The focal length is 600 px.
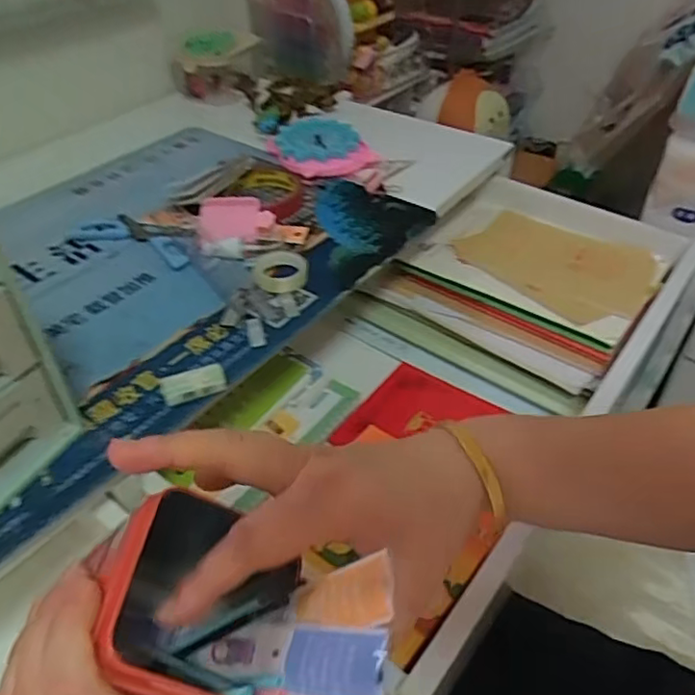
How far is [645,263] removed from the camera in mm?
671

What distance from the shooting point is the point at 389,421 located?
58.8 centimetres

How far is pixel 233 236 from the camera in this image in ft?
1.920

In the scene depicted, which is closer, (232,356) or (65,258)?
(232,356)

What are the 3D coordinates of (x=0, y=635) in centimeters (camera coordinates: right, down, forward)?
(-24.8, 20.6, 43.1)

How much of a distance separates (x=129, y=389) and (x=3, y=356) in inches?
4.24

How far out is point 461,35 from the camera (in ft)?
3.258

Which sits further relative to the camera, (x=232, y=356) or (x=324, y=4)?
(x=324, y=4)

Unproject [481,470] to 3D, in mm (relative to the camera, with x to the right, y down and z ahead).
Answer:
(63, 58, 285)

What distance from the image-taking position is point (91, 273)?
0.565 meters

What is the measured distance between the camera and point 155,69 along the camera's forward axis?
0.886 metres

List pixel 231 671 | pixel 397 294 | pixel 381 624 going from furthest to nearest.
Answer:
pixel 397 294
pixel 231 671
pixel 381 624

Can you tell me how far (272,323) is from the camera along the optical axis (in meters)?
0.510

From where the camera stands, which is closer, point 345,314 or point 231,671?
point 231,671

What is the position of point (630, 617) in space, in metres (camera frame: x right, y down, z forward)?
(0.278, 0.265, 0.591)

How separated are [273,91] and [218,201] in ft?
1.015

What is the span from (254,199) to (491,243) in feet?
0.907

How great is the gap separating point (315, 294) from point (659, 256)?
401 mm

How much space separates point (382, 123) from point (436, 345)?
34.3cm

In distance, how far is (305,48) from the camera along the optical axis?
3.141ft

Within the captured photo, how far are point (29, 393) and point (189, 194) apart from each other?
1.008ft

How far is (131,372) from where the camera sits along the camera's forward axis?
47.1 cm

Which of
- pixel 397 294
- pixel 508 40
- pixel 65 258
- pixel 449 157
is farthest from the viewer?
pixel 508 40
